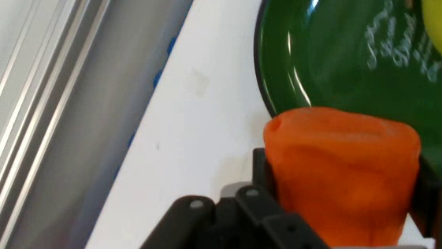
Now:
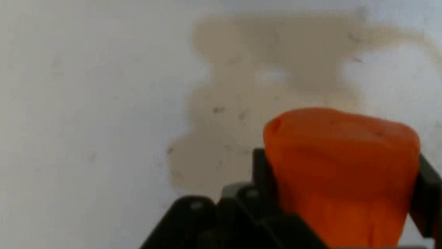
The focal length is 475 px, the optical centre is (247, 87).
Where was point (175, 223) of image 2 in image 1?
on the gripper
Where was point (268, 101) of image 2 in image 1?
out of view
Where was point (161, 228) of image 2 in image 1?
on the gripper
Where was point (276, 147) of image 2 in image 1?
moved
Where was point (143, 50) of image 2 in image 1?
out of view
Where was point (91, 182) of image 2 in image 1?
out of view
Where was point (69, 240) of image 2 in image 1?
out of view
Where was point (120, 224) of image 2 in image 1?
out of view
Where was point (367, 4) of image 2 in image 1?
out of view
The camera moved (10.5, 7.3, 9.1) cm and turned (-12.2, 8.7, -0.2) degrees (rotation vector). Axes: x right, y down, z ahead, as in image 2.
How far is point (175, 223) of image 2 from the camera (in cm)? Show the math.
Match in image 1: it moves with the camera, so can't triangulate
Depth ≈ 12.3 cm
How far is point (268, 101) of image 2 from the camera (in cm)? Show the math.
Match in image 1: out of view, so can't triangulate
Depth ≈ 28.3 cm
